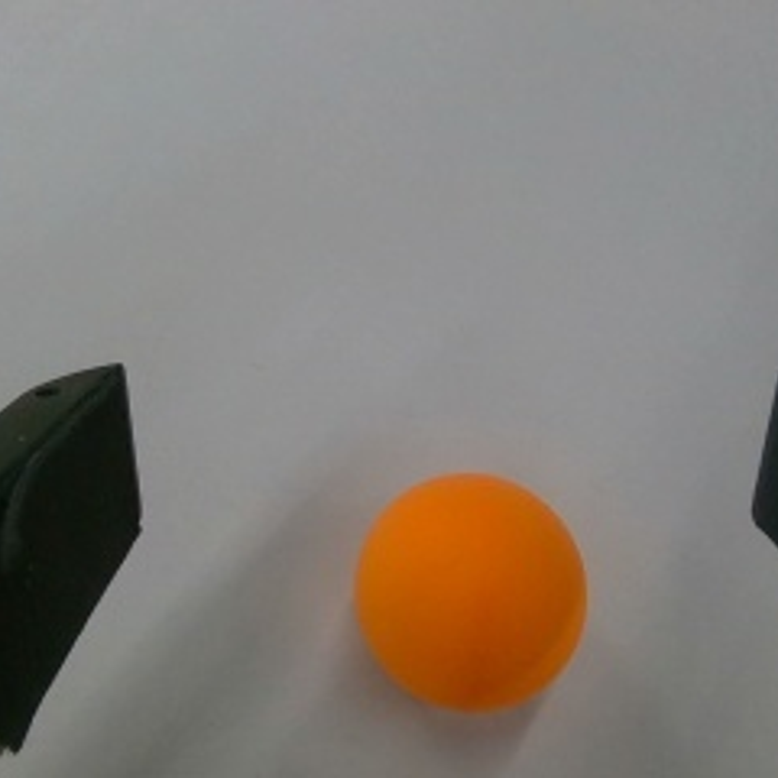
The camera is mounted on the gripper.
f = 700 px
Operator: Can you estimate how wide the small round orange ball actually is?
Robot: 0.038 meters
